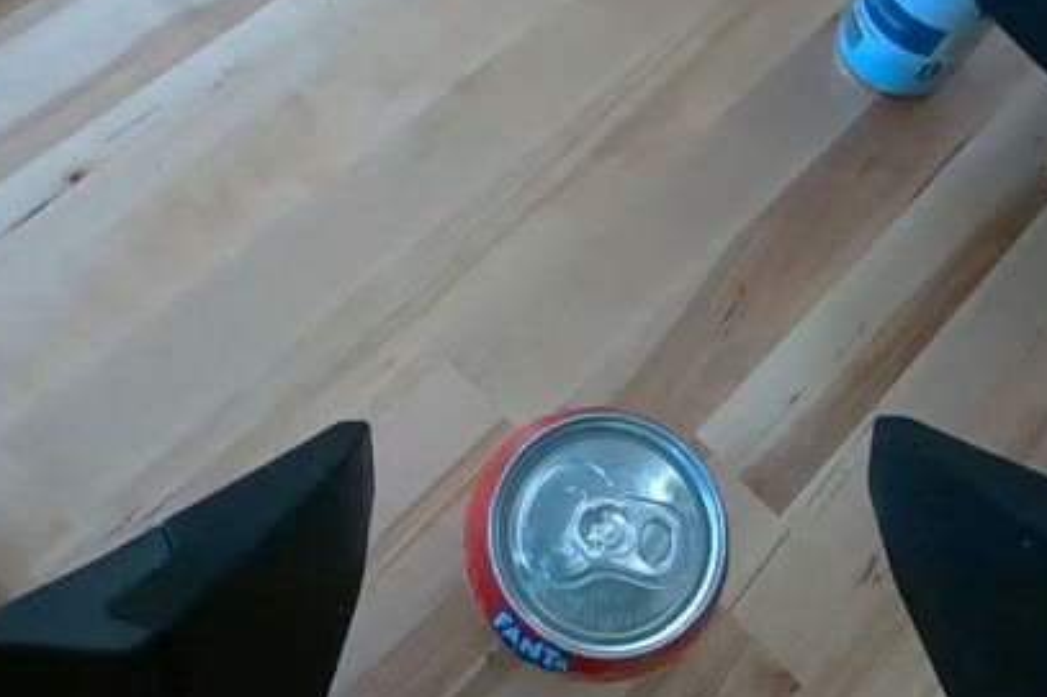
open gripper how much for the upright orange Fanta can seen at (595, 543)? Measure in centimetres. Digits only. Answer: 6
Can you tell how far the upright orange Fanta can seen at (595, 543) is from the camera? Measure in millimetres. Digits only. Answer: 186
